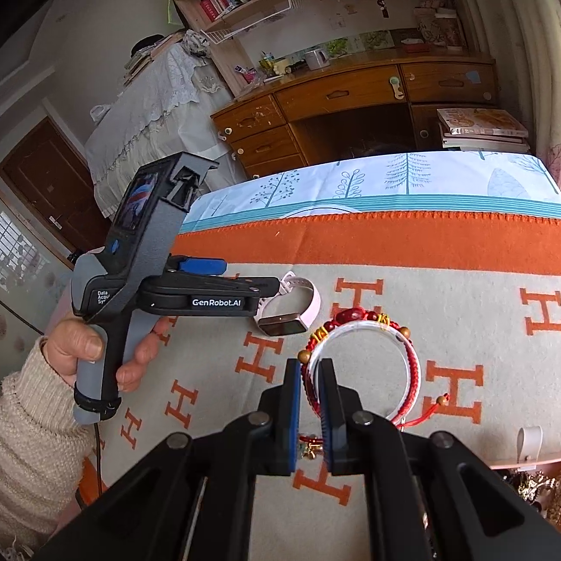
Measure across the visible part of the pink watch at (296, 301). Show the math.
Actual span: about 6.6 cm
Endpoints: (265, 333), (314, 284)
Span in the image = sqrt((314 - 265)^2 + (333 - 284)^2) = 69 px
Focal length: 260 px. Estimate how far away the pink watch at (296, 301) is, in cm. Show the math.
Distance from the camera = focal length * actual span / span in the image = 260 * 6.6 / 69 = 24.9 cm
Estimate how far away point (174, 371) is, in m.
0.28
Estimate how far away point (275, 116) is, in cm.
89.7
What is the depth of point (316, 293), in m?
0.24
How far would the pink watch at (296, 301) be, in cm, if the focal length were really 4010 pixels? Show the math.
Distance from the camera = focal length * actual span / span in the image = 4010 * 6.6 / 69 = 383.6 cm
